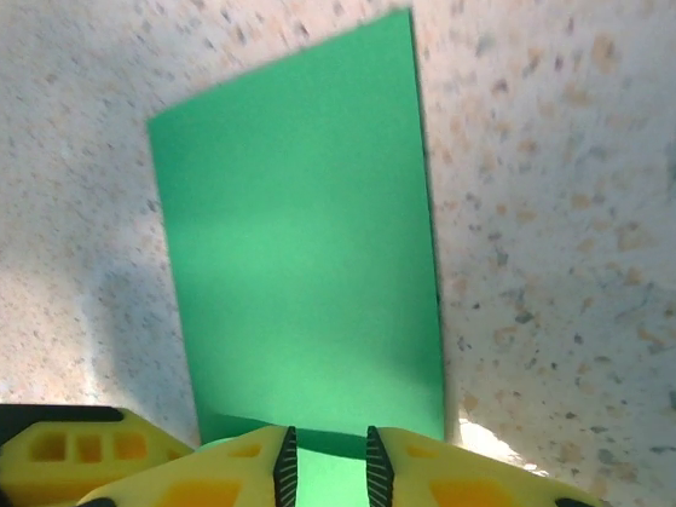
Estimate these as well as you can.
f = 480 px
fingertip plane to the green sheet at [292, 166]	52 millimeters.
the green sheet at [292, 166] horizontal offset from tool tip	Left: 10 millimeters.
the green sheet at [292, 166] up/down from approach axis (gripper frame)	Up: 43 millimeters.
